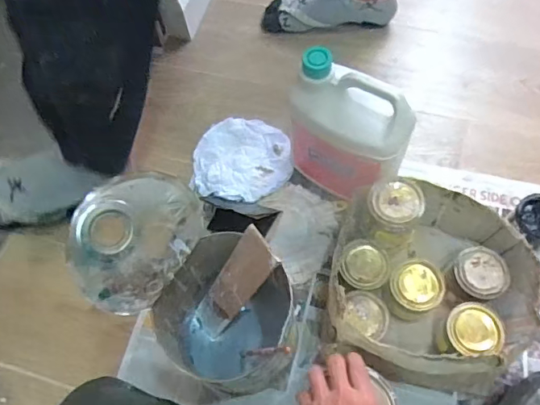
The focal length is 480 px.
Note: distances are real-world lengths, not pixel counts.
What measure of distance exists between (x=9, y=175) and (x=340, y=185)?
513 mm

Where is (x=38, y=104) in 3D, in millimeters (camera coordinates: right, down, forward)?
(-307, -130, 630)

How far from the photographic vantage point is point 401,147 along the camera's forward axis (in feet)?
2.143

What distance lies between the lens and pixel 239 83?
0.961 meters

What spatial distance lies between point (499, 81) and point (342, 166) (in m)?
0.425

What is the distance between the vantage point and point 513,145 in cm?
85.1

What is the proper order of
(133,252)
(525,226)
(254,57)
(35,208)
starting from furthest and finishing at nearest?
(254,57), (35,208), (525,226), (133,252)

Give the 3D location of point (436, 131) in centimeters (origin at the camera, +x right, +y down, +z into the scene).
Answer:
(30.8, -13.0, 87.9)

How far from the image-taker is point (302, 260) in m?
0.760

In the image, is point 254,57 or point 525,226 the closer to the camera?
point 525,226

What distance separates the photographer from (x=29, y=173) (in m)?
0.748

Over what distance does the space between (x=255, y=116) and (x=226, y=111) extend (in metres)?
0.061

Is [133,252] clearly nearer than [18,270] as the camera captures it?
Yes

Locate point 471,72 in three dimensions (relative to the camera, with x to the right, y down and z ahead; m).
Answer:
(0.394, -0.254, 0.929)

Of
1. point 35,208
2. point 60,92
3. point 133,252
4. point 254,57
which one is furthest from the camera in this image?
point 254,57

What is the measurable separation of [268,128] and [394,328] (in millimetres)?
409

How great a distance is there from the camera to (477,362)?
581 mm

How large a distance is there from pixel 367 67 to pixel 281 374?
0.633 metres

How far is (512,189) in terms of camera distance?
78.2 cm

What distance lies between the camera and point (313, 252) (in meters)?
0.763

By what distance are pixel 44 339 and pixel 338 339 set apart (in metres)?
0.456

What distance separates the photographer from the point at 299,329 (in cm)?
71.4

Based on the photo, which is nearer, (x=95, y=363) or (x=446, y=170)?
(x=95, y=363)
